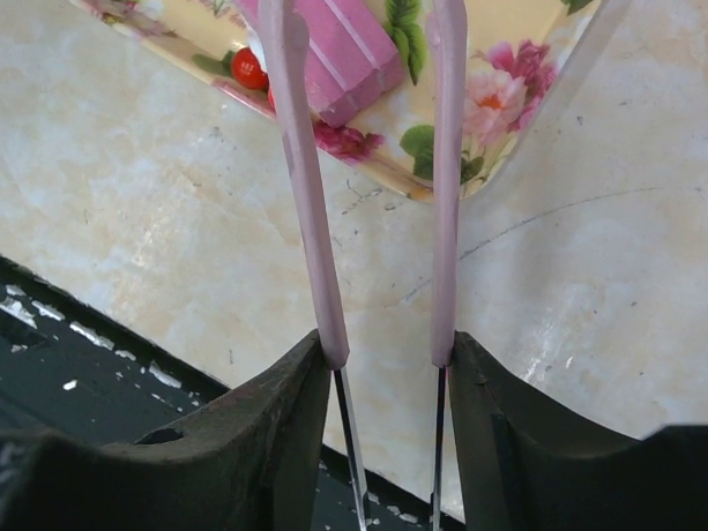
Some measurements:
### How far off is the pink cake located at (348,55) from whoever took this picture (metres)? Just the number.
0.161

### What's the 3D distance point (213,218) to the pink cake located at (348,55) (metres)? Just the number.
0.083

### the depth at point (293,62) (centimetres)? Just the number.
12.8

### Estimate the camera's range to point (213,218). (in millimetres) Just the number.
203

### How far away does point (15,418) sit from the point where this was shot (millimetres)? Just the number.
215

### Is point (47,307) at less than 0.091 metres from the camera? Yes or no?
no

